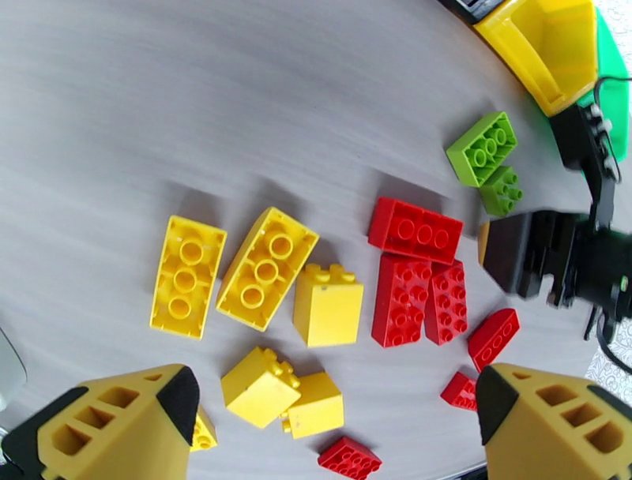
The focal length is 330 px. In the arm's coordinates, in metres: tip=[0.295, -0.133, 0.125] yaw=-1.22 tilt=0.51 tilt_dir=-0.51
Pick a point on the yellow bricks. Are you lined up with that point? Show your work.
Yellow bricks: at (265, 268)
Spot straight below the gripper: (259, 297)
Offset right in the picture ≈ 0.005 m
Offset up in the picture ≈ 0.014 m
Picture right, in the arm's axes = (cos(yaw), sin(yaw)) = (cos(-1.22), sin(-1.22)) = (0.344, -0.939)
Picture up, in the arm's axes = (-sin(yaw), cos(yaw)) = (0.939, 0.344)
Move = offset right × picture right + offset up × picture up = 0.005 × (0.344, -0.939) + 0.014 × (0.939, 0.344) = (0.015, 0.000) m
New position = tip + move = (0.295, -0.133) + (0.015, 0.000) = (0.310, -0.133) m
Length of the move = √(0.015² + 0.000²) = 0.015 m
Lined up (within 0.02 m)? 0.015 < 0.02, so yes
